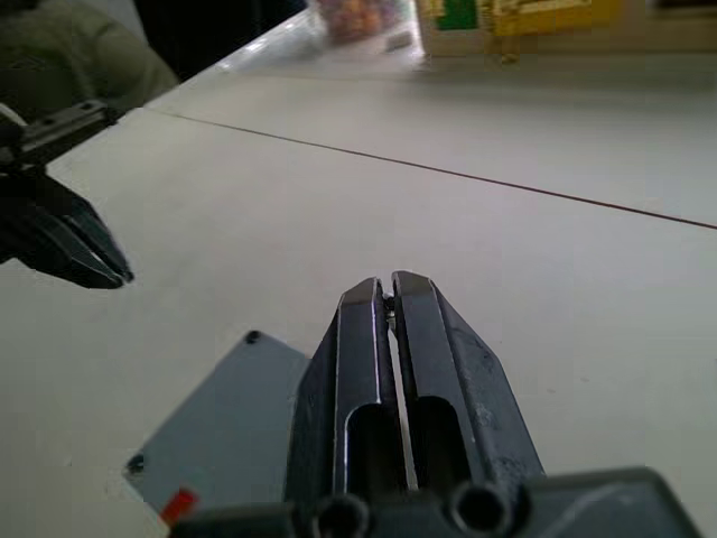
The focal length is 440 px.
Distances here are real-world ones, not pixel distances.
Now find how far the spot at (427, 35) is from the spot at (639, 234). Roughly is fine. 12 inches.
Out of the spot at (406, 185) and the spot at (376, 386), which one is the farther away? The spot at (406, 185).
Which is more close to camera, the spot at (639, 234) or the spot at (427, 35)? The spot at (639, 234).
Of the spot at (408, 348) and the spot at (355, 24), which lies nearer to the camera? The spot at (408, 348).
What's the depth of the spot at (553, 209) in this frame? Roughly is fine. 10 inches.
What's the spatial distance between the spot at (355, 24) and the spot at (376, 386)? Roughly is fine. 23 inches.
